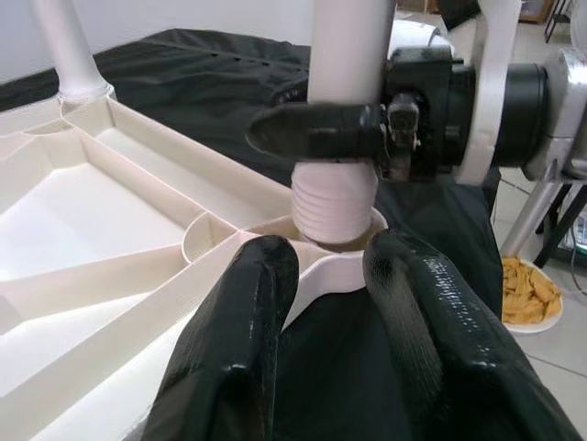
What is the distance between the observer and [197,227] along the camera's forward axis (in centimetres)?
23.0

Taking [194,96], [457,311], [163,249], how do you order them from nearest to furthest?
[457,311] → [163,249] → [194,96]

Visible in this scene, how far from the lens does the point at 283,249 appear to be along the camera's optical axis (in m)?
0.092

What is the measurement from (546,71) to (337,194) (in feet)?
0.336

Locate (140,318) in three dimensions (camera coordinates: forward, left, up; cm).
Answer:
(18.3, 7.8, -4.8)

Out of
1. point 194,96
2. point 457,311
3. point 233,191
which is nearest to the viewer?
point 457,311

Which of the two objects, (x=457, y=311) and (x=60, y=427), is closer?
(x=457, y=311)

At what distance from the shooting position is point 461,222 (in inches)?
11.20

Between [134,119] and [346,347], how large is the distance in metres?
0.289

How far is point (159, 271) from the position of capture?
8.42 inches

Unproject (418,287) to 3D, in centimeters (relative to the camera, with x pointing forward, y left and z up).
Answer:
(6.9, -2.2, -1.2)

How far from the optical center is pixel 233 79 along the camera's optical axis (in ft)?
1.596

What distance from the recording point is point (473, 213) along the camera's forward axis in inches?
11.58

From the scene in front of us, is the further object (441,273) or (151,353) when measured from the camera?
(151,353)

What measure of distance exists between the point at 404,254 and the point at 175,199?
0.208 m

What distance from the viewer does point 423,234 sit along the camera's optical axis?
272mm

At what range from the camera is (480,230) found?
0.931 ft

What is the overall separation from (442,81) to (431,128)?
0.74 inches

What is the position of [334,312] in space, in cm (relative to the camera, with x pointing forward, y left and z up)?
(21.9, -2.0, -5.4)

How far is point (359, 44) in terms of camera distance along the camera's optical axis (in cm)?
15.5

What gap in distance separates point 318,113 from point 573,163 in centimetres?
11.1

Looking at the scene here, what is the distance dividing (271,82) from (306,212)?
0.332 m

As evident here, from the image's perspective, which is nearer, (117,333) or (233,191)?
(117,333)
